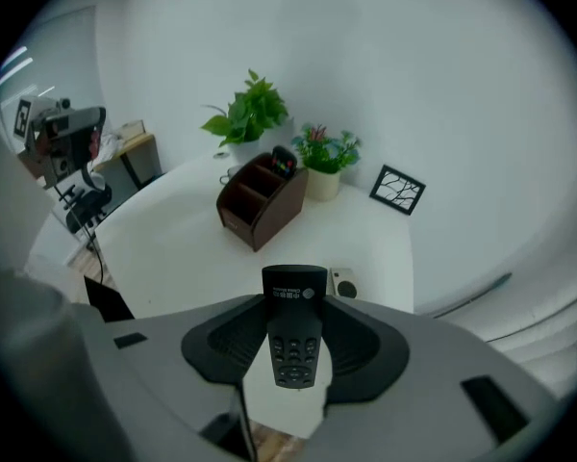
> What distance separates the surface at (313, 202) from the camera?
The camera is 39 cm from the surface at (313, 202).
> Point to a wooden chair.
This image doesn't seem to have a wooden chair in it.
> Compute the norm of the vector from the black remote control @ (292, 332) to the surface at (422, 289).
Best guess: 84 cm.
